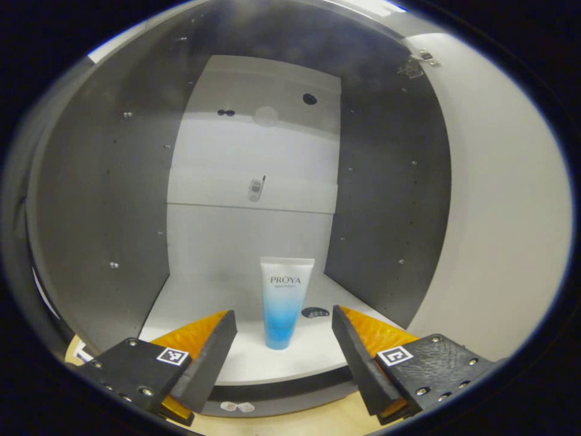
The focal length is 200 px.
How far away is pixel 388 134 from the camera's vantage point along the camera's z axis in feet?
0.94

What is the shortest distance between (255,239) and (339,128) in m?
0.38

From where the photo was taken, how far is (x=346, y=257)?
15.69 inches

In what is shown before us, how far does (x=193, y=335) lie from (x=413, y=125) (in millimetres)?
390

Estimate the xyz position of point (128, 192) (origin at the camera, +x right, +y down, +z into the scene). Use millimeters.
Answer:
(-189, -35, 166)

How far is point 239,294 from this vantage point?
1.072 ft

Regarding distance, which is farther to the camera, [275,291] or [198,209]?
[198,209]

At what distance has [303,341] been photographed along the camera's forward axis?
0.21 metres

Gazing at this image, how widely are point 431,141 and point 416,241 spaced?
17.0 cm

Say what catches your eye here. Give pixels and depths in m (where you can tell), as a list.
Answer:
- white shelf (200,297): 0.288 m
- tube (284,301): 0.180 m
- cabinet door (502,200)
- hinge (416,60)
- pale back panel (254,145): 0.382 m
- open cabinet (97,200)

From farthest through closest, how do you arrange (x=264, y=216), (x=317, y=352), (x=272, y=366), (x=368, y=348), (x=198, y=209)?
(x=264, y=216)
(x=198, y=209)
(x=317, y=352)
(x=272, y=366)
(x=368, y=348)

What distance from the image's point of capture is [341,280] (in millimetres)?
407

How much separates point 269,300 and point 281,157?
32.9 cm

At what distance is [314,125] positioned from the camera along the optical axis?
0.42m

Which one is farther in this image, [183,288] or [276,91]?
[276,91]

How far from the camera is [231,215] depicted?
377mm

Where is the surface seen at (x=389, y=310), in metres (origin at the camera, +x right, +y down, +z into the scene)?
(0.169, 0.176, 0.261)

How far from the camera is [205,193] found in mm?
355
